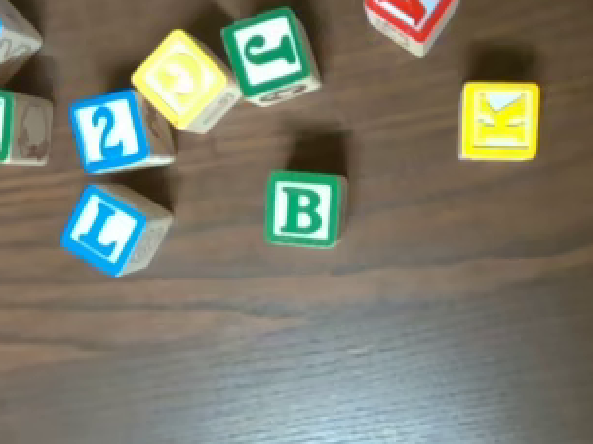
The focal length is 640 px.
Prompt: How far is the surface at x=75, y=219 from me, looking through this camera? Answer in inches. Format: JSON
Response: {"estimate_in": 11.3}

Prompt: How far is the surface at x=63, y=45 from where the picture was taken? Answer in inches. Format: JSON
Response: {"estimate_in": 12.5}

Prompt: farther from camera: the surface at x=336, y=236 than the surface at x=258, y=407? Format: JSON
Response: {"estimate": false}

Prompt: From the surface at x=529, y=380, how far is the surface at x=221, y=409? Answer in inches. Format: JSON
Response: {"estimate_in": 5.9}

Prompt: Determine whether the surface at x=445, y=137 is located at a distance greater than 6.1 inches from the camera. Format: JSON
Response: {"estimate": true}

